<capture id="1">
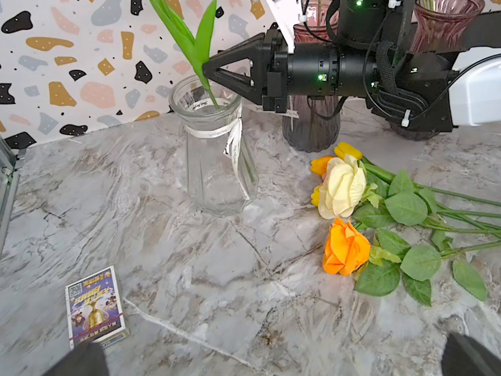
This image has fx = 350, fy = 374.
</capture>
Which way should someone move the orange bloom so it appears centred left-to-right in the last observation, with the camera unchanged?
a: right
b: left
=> b: left
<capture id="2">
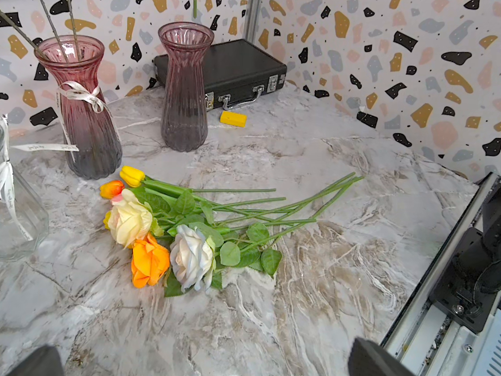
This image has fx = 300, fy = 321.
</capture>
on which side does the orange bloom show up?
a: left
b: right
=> a: left
